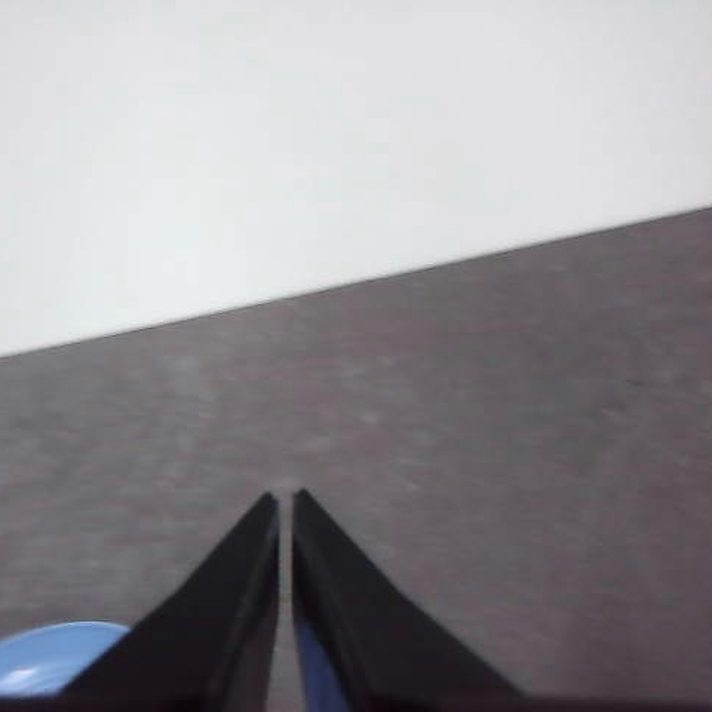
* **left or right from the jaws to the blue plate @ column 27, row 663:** left
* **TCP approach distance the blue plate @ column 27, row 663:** 18.1 cm
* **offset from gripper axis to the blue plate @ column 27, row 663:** left by 14.1 cm and down by 22.3 cm
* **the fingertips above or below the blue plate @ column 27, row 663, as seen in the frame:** above
